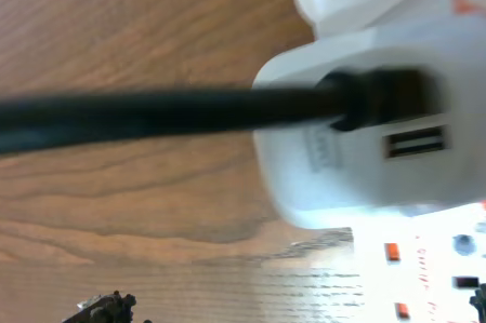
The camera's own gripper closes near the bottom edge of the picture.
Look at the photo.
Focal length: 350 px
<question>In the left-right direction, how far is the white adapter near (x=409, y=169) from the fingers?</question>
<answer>It comes to 2.7 cm to the right.</answer>
